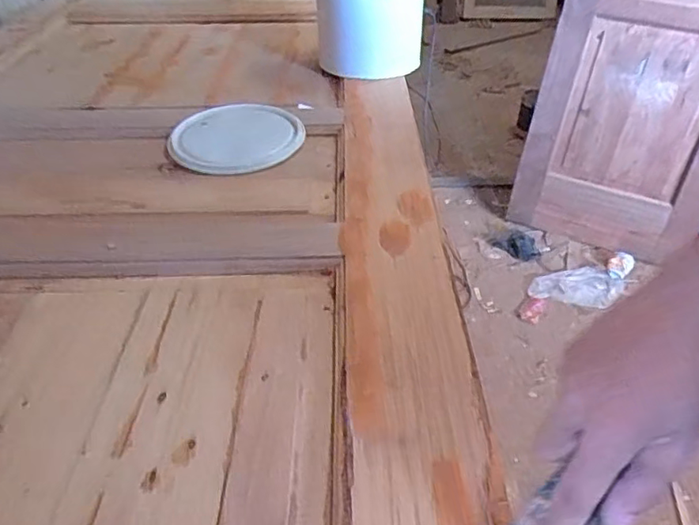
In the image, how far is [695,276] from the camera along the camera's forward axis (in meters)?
0.29

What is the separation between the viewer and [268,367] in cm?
45.5

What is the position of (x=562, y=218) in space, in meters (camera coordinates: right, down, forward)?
(0.771, -0.159, 2.051)

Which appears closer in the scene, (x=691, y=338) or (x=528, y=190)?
(x=691, y=338)

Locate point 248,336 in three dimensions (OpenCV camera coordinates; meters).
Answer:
(-0.086, 0.063, 0.483)

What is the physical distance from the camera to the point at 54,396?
1.439 ft

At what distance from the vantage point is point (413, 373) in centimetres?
43.7

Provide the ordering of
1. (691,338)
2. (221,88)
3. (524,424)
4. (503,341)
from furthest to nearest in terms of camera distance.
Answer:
(503,341), (524,424), (221,88), (691,338)

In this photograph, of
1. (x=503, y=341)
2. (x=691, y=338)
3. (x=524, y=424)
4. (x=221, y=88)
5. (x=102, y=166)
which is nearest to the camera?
(x=691, y=338)

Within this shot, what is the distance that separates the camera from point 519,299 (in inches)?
71.39

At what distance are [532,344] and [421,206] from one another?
1152 millimetres

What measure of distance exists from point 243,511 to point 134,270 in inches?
11.34

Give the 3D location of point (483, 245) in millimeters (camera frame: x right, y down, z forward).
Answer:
(479, -61, 2027)

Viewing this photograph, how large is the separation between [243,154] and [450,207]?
1629mm

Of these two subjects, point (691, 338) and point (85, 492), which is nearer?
point (691, 338)

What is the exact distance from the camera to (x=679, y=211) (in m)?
1.89

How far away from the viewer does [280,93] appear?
941 millimetres

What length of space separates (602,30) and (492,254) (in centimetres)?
79.2

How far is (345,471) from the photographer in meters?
0.37

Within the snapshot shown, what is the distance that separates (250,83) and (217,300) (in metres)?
0.58

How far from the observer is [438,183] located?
7.719 feet

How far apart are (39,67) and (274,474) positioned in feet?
3.36
